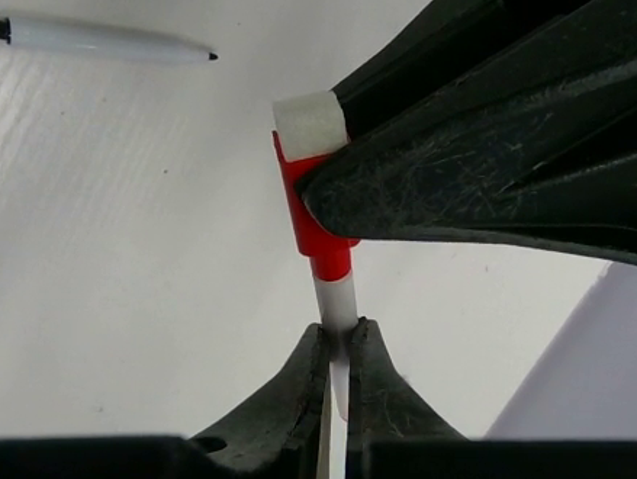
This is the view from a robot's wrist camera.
The estimated depth of the spot at pixel (x=138, y=259) from the camera is 307 mm.
In this image, the depth of the spot at pixel (x=324, y=41) is roughly 299 mm.
The distance between the lens and the spot at pixel (x=624, y=318) is 586 mm.
The spot at pixel (x=119, y=320) appears at a camera distance of 320 mm.
Ranking the spot at pixel (x=9, y=412) and the spot at pixel (x=627, y=22) by depth, the farther comes out as the spot at pixel (x=9, y=412).
The spot at pixel (x=199, y=64) is at a depth of 273 mm.
